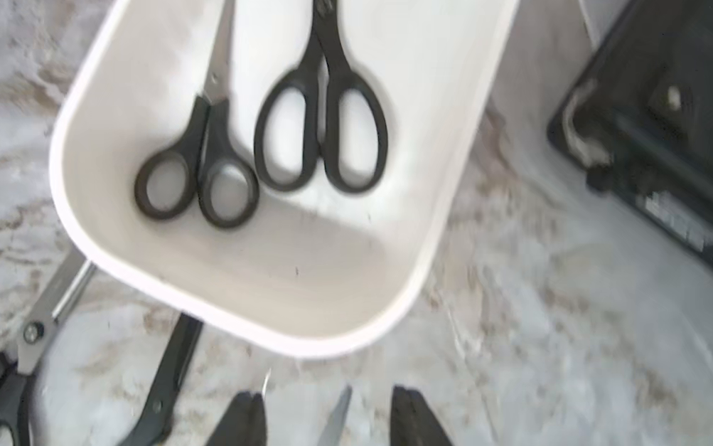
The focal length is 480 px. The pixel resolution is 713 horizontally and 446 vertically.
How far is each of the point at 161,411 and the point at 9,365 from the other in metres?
0.080

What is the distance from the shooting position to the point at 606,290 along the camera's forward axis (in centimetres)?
27.4

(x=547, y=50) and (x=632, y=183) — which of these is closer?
(x=632, y=183)

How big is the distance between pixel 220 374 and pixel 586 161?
0.704 ft

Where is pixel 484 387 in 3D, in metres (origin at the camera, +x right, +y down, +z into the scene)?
(0.065, 0.076, 0.267)

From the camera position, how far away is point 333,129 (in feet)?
0.846

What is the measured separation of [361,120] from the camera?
268 mm

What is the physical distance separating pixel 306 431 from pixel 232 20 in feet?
0.699

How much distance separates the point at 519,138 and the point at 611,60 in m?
0.060

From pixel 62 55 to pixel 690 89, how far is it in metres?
0.323

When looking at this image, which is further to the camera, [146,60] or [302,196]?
[302,196]

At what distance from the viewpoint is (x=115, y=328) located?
10.01 inches

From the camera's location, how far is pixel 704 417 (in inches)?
10.81

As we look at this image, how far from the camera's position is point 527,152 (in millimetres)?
274

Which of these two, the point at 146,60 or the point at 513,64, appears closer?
the point at 146,60

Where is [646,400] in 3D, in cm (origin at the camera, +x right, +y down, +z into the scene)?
(14.9, 8.2, 27.3)

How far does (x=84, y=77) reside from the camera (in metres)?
0.195

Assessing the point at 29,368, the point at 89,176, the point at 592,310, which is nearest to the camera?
the point at 89,176

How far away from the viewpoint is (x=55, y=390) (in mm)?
251

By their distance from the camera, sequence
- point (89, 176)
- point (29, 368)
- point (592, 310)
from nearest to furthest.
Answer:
point (89, 176), point (29, 368), point (592, 310)

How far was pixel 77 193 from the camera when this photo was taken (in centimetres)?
19.8

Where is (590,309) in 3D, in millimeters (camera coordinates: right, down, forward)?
(124, 40, 273)

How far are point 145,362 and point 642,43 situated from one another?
28.5cm
